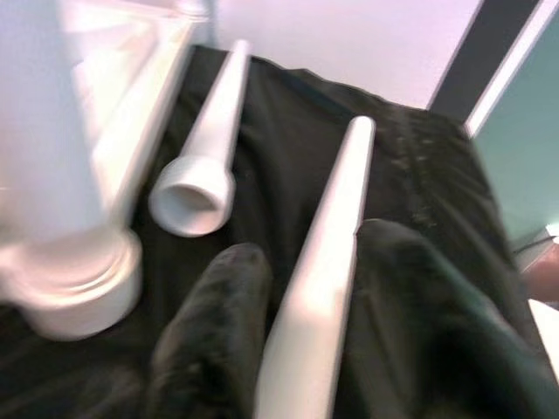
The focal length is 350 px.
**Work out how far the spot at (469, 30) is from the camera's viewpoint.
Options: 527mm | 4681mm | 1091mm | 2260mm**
527mm

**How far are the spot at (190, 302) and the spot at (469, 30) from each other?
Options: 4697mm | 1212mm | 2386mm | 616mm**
616mm

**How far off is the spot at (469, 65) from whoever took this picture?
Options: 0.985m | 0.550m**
0.550m

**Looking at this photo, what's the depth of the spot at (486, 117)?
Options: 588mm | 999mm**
588mm

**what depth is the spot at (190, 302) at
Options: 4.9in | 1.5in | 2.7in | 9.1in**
2.7in

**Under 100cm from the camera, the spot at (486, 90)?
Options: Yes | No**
Yes

